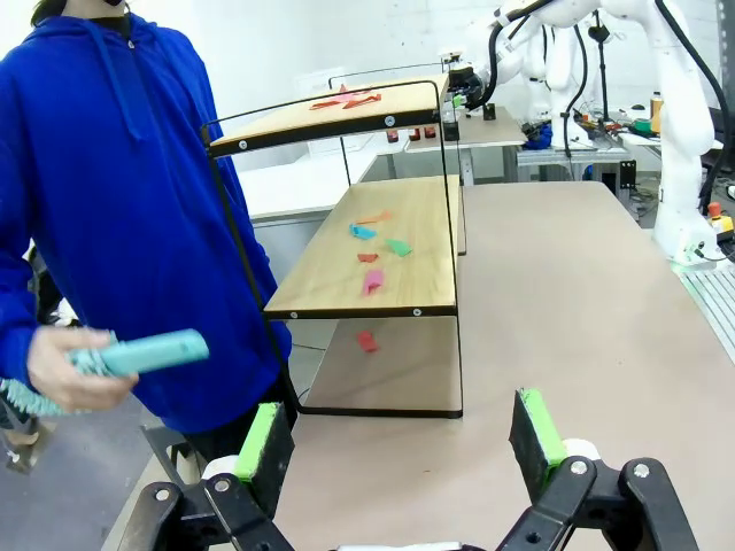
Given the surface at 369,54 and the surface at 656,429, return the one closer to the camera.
the surface at 656,429
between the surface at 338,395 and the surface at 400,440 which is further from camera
the surface at 338,395
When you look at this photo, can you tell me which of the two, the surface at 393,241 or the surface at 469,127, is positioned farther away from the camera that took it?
the surface at 469,127
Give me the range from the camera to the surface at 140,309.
~48.4 centimetres
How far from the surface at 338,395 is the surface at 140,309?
~28.3 centimetres
